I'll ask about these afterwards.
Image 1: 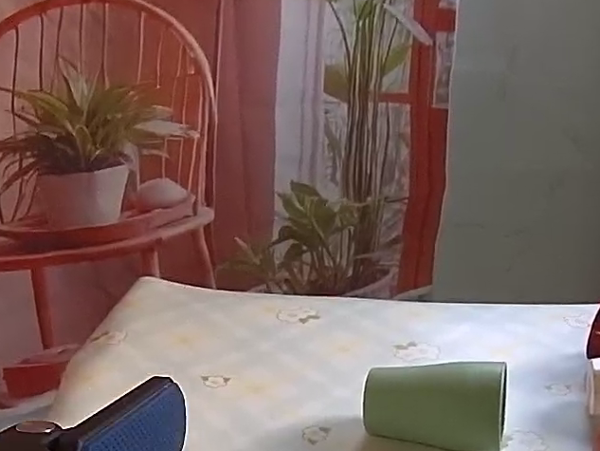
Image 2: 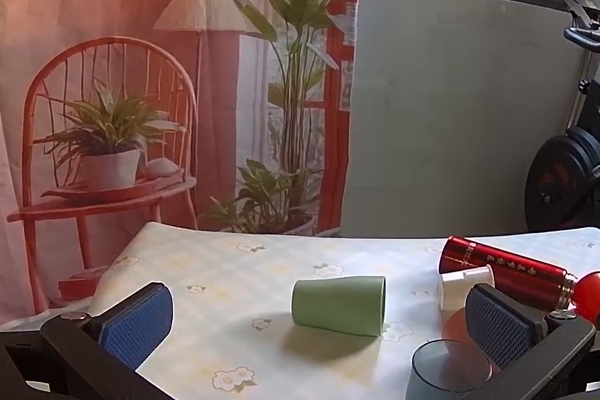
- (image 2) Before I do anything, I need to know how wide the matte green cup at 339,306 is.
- The matte green cup at 339,306: about 2.5 inches.
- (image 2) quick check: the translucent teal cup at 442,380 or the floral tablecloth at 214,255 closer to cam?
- I'd say the translucent teal cup.
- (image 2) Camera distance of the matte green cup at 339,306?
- It's about 19.8 inches away.
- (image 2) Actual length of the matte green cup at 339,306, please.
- It measures roughly 4.2 inches.
